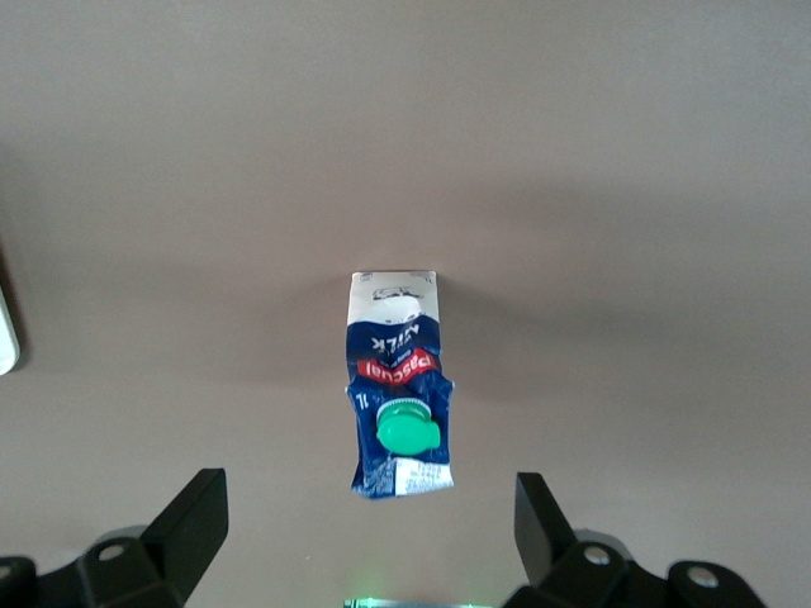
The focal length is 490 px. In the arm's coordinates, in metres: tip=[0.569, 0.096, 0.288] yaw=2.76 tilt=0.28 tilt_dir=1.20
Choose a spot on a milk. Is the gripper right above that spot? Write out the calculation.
Milk: pixel (399, 403)
Where the gripper would land: (391, 248)
Gap right in the picture: about 0.007 m
Gap up in the picture: about -0.037 m
Picture right, in the arm's axes = (cos(yaw), sin(yaw)) = (cos(2.76), sin(2.76)) = (-0.928, 0.372)
Picture up, in the arm's axes = (-sin(yaw), cos(yaw)) = (-0.372, -0.928)
Move = gap right * picture right + gap up * picture up = 0.007 * (-0.928, 0.372) + (-0.037) * (-0.372, -0.928) = (0.007, 0.037) m
New position = tip + move = (0.569, 0.096) + (0.007, 0.037) = (0.576, 0.133) m
Length of the move = sqrt(0.007^2 + 0.037^2) = 0.038 m
Lined up (within 0.02 m)? 0.038 >= 0.02, so no
